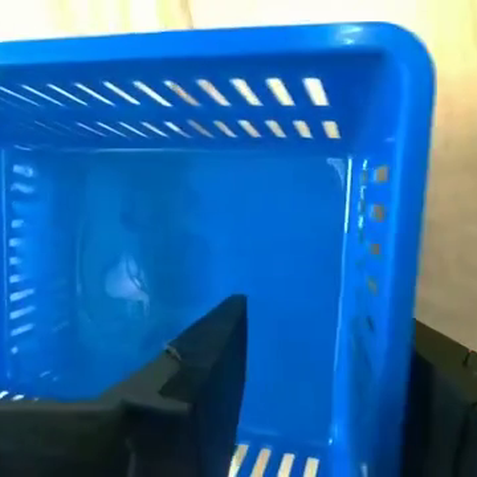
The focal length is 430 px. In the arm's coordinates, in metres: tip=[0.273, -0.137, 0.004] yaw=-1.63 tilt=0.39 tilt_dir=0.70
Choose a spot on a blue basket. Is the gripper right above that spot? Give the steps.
Blue basket: pixel (109, 239)
Going straight down, the gripper lands at: (325, 298)
Error right in the image: about -0.075 m
Error up in the image: about 0.018 m
Image right, in the arm's axes = (cos(yaw), sin(yaw)) = (cos(-1.63), sin(-1.63)) = (-0.059, -0.998)
Image up, in the arm's axes = (-sin(yaw), cos(yaw)) = (0.998, -0.059)
Move = error right * image right + error up * image up = -0.075 * (-0.059, -0.998) + 0.018 * (0.998, -0.059) = (0.022, 0.074) m
New position = tip + move = (0.273, -0.137) + (0.022, 0.074) = (0.295, -0.063) m
Distance to move = sqrt(0.022^2 + 0.074^2) = 0.077 m
Lined up (within 0.02 m)? 0.077 >= 0.02, so no
